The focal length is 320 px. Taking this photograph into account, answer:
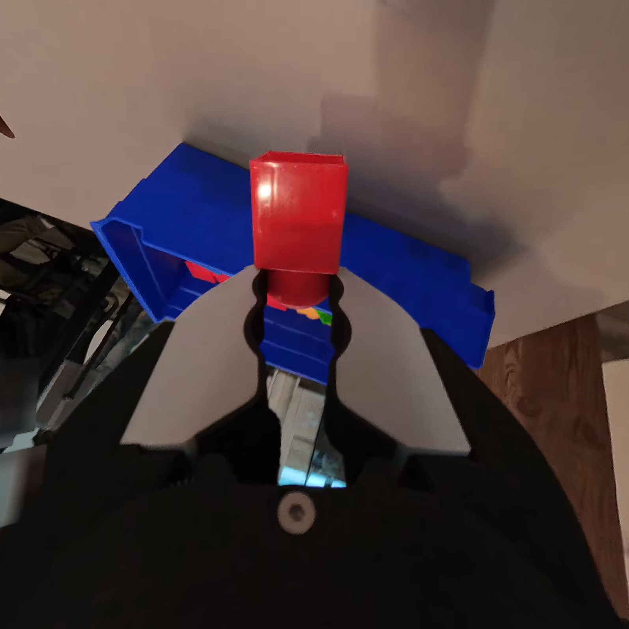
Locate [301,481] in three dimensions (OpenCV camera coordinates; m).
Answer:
(-0.176, 1.989, 3.955)

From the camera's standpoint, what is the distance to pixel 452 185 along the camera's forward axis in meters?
0.219

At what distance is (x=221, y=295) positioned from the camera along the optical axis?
0.339 ft

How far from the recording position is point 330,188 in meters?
0.098

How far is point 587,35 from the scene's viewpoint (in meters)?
0.135

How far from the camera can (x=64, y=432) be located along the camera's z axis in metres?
0.063

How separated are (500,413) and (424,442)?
0.81 inches

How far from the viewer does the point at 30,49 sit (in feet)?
0.674

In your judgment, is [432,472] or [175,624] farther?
[432,472]

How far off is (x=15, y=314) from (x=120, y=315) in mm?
638

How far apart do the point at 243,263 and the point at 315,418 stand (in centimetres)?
445.1

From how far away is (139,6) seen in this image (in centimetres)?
16.4

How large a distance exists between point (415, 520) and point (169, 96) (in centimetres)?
27.3

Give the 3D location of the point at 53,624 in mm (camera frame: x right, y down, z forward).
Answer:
(-32, 38, 40)

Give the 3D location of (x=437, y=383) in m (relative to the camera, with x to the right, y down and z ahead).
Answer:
(0.029, 0.016, 0.080)

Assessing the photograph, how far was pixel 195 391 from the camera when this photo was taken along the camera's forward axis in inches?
2.87

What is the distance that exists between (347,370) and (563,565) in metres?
0.047

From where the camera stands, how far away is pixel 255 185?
9.9cm

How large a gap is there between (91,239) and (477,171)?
97.86 inches
